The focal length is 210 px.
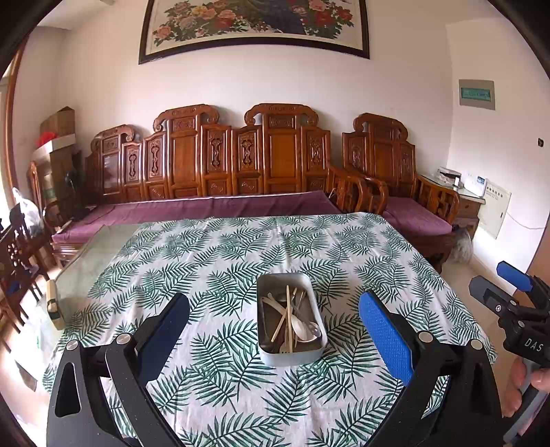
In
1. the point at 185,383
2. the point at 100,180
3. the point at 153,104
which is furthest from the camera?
the point at 100,180

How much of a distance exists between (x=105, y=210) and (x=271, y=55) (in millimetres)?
1704

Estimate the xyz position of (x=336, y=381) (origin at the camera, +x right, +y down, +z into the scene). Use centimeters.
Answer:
(11.0, 26.5, 30.1)

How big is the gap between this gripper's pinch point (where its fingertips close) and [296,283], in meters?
0.383

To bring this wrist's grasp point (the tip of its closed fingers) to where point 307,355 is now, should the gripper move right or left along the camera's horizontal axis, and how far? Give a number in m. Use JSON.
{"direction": "right", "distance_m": 0.056}

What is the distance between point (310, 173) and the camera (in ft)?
4.777

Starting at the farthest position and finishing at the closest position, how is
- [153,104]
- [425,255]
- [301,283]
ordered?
[153,104] → [425,255] → [301,283]

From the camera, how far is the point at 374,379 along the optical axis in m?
0.293

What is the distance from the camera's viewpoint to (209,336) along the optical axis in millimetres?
387

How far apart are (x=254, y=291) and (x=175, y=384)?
0.297m

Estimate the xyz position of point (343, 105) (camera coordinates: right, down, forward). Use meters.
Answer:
(0.525, -0.977, 1.326)

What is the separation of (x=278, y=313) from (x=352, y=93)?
1.621 metres

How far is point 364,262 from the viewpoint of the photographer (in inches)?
24.07

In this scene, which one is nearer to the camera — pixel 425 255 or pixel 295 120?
pixel 425 255

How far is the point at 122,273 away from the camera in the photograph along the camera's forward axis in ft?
1.737

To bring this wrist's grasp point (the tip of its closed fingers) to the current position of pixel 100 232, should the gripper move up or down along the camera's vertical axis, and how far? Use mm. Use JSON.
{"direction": "up", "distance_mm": 40}

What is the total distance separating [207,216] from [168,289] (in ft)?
2.249

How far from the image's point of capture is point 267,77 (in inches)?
47.69

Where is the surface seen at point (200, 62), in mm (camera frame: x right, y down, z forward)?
(-544, -1262, 1098)

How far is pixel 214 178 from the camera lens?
1.415 meters

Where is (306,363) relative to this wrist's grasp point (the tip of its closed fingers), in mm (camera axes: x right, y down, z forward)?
(58, 203, 204)

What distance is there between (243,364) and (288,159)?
1.333 metres

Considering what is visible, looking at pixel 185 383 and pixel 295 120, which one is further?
pixel 295 120

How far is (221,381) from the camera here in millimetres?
300

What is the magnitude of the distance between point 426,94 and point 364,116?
824 millimetres

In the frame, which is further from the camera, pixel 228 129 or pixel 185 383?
pixel 228 129

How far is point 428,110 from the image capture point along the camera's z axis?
1315 millimetres
